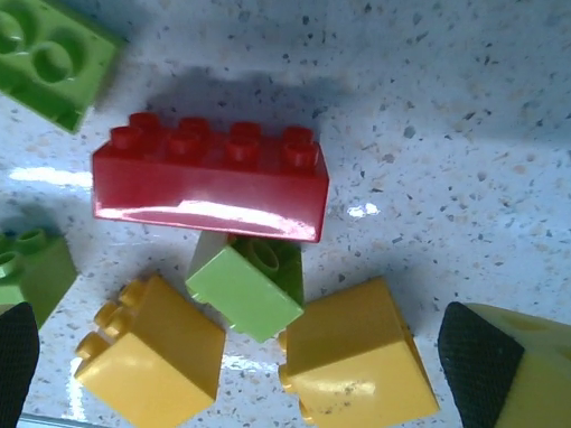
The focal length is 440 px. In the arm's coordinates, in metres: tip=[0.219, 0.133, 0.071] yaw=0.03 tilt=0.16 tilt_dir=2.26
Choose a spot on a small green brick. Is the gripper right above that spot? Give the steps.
Small green brick: at (245, 288)
Going straight down, the gripper lands at: (247, 251)
Error right in the image ≈ 0.000 m
Error up in the image ≈ -0.013 m
Image right, in the arm's axes = (cos(yaw), sin(yaw)) = (cos(0.03), sin(0.03)) = (1.000, 0.030)
Image up, in the arm's axes = (-sin(yaw), cos(yaw)) = (-0.030, 1.000)
Move = error right * image right + error up * image up = 0.000 * (1.000, 0.030) + (-0.013) * (-0.030, 1.000) = (0.000, -0.013) m
New position = tip + move = (0.219, 0.133) + (0.000, -0.013) = (0.219, 0.120) m
Distance to move = sqrt(0.000^2 + (-0.013)^2) = 0.013 m
Lined up (within 0.02 m)? 0.013 < 0.02, so yes
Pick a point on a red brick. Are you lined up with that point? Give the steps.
Red brick: at (213, 176)
Going straight down, the gripper lands at: (247, 251)
Error right in the image ≈ -0.008 m
Error up in the image ≈ 0.022 m
Image right, in the arm's axes = (cos(yaw), sin(yaw)) = (cos(0.03), sin(0.03)) = (1.000, 0.030)
Image up, in the arm's axes = (-sin(yaw), cos(yaw)) = (-0.030, 1.000)
Move = error right * image right + error up * image up = -0.008 * (1.000, 0.030) + 0.022 * (-0.030, 1.000) = (-0.009, 0.022) m
New position = tip + move = (0.219, 0.133) + (-0.009, 0.022) = (0.210, 0.155) m
Distance to move = sqrt((-0.009)^2 + 0.022^2) = 0.024 m
Lined up (within 0.02 m)? 0.024 >= 0.02, so no
